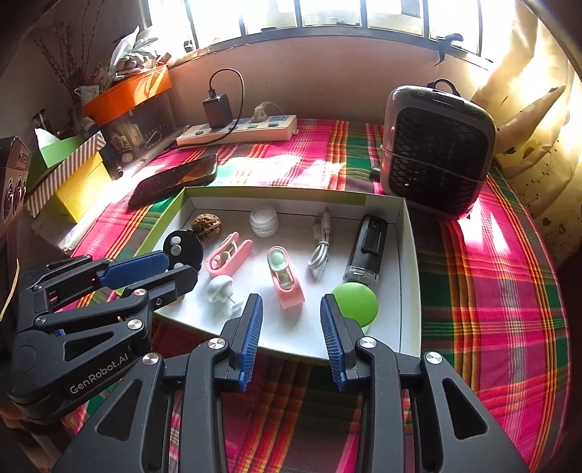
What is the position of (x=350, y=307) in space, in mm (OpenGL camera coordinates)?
(38, -39, -132)

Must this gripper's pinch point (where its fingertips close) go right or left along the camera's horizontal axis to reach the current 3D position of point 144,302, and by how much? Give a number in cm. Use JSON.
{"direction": "left", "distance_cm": 7.5}

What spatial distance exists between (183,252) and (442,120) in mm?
259

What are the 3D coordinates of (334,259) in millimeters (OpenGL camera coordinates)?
(39, -13, -192)

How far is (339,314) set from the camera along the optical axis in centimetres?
9.8

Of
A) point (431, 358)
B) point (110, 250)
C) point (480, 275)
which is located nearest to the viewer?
point (431, 358)

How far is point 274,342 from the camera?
0.153 meters

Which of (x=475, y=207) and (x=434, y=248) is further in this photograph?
(x=475, y=207)

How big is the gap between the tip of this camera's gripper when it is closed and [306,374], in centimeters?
5.5

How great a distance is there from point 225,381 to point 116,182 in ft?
1.723

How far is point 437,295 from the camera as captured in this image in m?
0.158

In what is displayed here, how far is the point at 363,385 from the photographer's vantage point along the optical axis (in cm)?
6.3

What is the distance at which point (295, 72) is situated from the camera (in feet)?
1.286

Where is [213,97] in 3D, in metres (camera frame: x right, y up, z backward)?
(-0.149, 0.286, -0.353)

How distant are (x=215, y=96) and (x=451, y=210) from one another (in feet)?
1.426

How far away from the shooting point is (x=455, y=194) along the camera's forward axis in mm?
171

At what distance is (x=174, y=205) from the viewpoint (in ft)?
0.728

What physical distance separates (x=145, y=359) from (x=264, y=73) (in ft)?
1.823

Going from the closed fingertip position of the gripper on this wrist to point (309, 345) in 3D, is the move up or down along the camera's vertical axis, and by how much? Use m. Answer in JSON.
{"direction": "down", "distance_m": 0.036}

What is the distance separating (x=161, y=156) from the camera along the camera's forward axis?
0.419 m

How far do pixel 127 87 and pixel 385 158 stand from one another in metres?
0.534

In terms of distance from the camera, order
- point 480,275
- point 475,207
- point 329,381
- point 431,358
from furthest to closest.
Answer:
point 475,207, point 480,275, point 329,381, point 431,358

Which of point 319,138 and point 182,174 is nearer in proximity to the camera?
point 182,174

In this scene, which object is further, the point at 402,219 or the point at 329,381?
the point at 402,219

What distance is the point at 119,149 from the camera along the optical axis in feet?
1.435

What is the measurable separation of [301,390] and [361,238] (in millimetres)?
126

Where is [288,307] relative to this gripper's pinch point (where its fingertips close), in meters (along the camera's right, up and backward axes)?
(-0.001, -0.013, -0.040)
